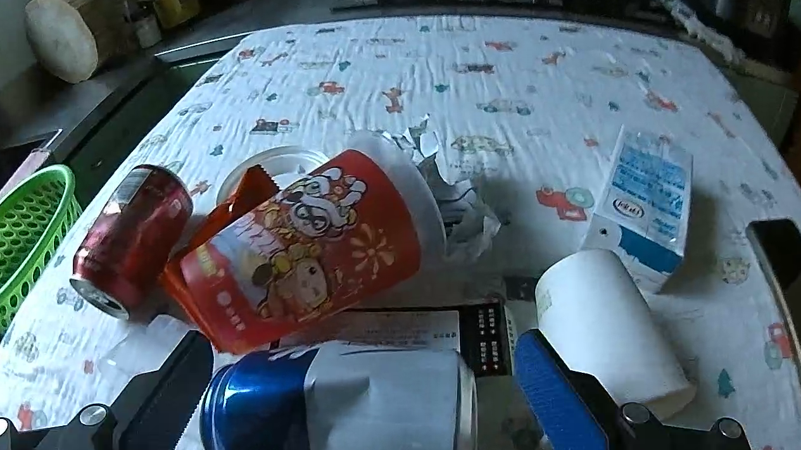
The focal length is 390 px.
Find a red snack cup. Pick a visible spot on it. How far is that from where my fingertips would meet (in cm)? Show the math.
Where the fingertips would meet: at (363, 334), depth ~ 12.9 cm
Red snack cup: at (353, 228), depth ~ 17.3 cm
Forward = object depth - fingertip depth = 17.3 - 12.9 = 4.4 cm
Right of the fingertips ~ -0.4 cm
Down from the fingertips ~ -3.6 cm
Straight-line distance = sqrt(forward**2 + right**2 + down**2) = sqrt(4.4**2 + (-0.4)**2 + (-3.6)**2) = 5.7 cm
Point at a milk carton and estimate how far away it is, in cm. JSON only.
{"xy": [641, 214], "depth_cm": 18.6}
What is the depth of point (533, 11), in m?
0.58
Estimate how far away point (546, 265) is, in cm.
22.5
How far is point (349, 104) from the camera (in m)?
0.39
